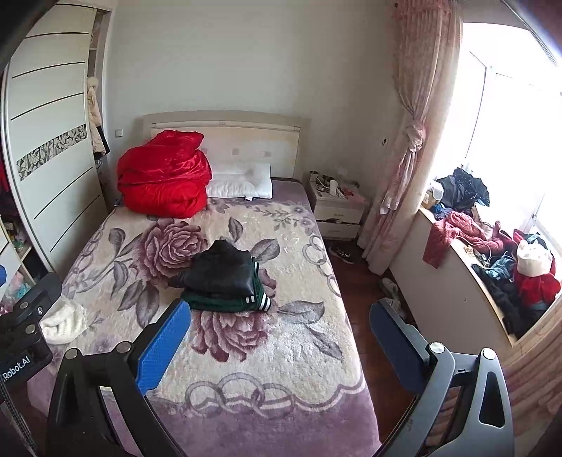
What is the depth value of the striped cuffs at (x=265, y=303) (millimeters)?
The camera is 973 millimeters from the striped cuffs at (x=265, y=303).
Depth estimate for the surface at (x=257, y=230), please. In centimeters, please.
143.8 centimeters or so.
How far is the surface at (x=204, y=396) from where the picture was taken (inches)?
I'd say 24.0 inches.
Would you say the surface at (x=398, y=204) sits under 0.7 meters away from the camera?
No.
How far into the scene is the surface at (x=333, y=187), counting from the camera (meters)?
About 2.125 meters.
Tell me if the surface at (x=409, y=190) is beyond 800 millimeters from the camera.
Yes.
